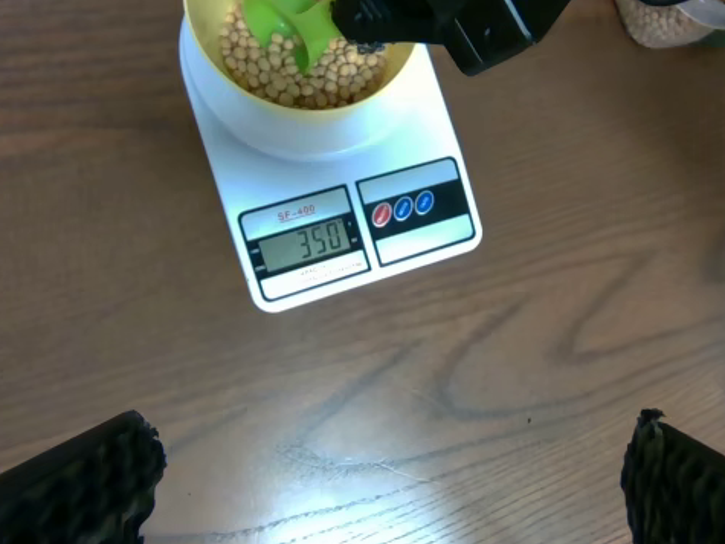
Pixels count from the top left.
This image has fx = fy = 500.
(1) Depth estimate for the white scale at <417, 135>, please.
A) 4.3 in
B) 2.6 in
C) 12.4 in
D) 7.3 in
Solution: C) 12.4 in
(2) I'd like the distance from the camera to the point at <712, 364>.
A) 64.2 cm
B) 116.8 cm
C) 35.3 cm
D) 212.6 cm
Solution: C) 35.3 cm
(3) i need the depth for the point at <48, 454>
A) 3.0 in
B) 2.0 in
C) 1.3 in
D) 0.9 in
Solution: A) 3.0 in
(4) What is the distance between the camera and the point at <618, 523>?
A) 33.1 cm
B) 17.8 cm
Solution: A) 33.1 cm
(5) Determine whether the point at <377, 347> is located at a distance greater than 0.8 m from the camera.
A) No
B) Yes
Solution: A) No
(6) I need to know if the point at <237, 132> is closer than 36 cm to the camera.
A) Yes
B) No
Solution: A) Yes
